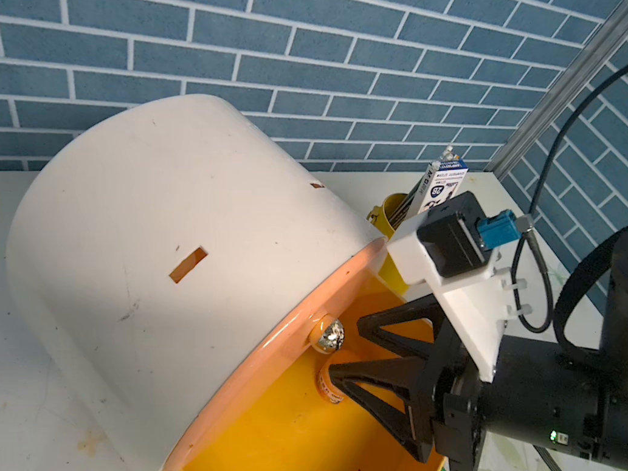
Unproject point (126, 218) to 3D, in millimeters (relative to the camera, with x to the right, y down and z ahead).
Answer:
(-107, -8, 228)

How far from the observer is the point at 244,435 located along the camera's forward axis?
0.989 feet

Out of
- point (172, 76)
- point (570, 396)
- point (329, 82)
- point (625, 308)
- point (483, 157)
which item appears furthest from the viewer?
point (483, 157)

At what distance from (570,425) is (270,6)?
477mm

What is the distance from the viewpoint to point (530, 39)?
0.705 meters

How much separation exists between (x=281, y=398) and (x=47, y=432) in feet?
0.699

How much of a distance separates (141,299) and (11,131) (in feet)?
1.327

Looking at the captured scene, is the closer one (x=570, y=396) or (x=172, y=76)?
(x=570, y=396)

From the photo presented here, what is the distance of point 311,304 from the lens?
8.64 inches

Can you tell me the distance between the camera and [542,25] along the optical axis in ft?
2.276

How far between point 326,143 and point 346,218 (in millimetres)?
445

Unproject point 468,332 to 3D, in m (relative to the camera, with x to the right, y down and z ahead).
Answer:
(0.077, 0.046, 0.207)

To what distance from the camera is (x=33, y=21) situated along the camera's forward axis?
406mm

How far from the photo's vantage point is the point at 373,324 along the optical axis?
0.972 ft

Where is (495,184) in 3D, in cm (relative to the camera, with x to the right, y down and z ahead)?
(38.8, -9.9, 90.3)

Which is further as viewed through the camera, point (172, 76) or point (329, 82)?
point (329, 82)

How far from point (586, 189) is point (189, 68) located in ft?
2.457

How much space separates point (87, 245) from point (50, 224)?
0.032 m

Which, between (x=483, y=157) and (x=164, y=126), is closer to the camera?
(x=164, y=126)

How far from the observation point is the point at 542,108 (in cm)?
85.1

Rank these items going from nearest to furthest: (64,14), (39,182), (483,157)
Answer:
(39,182), (64,14), (483,157)

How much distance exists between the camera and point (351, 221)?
271mm

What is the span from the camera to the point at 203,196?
0.240 metres
